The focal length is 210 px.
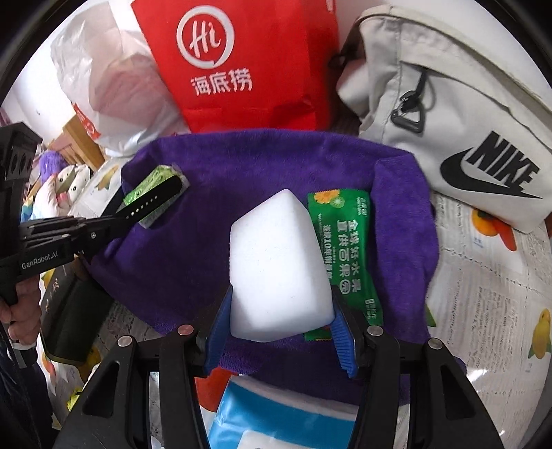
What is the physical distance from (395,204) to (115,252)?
300 mm

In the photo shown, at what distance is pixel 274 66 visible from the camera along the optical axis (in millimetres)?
161

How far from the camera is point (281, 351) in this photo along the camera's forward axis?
130mm

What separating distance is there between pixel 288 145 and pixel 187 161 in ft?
0.451

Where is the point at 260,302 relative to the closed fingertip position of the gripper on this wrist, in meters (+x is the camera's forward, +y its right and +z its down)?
(-0.032, -0.011, -0.004)

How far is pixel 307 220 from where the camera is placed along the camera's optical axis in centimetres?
11.9

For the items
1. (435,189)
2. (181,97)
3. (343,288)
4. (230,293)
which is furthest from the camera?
(181,97)

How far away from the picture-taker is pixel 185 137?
24.1 centimetres

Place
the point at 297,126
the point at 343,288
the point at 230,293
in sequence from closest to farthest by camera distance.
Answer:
the point at 230,293
the point at 343,288
the point at 297,126

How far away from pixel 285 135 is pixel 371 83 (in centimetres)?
10.7

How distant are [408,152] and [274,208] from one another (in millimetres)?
139

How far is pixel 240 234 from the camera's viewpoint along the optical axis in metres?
0.136

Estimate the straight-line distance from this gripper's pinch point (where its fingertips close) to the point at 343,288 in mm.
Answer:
47

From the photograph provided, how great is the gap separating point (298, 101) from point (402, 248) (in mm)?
172

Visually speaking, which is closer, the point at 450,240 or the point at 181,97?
the point at 450,240

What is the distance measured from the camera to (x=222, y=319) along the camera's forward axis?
3.46 inches

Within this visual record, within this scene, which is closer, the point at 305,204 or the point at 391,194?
the point at 391,194

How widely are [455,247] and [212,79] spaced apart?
322mm

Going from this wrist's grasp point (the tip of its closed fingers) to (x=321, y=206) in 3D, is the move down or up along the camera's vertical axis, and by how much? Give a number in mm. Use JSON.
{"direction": "up", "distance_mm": 61}

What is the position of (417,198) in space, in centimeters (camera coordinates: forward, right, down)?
(13.8, 10.6, -2.8)

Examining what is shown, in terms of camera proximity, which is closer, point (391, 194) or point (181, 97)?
point (391, 194)

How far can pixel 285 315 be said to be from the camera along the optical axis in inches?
3.46

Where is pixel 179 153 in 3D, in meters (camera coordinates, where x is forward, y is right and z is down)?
(0.252, -0.138, -0.111)

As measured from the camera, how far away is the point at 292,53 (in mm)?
143

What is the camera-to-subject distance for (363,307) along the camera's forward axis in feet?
0.431

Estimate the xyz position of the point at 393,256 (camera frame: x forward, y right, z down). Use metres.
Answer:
(0.132, 0.078, 0.015)

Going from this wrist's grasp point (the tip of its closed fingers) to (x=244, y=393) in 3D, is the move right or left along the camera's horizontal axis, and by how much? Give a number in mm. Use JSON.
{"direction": "left", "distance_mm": 18}
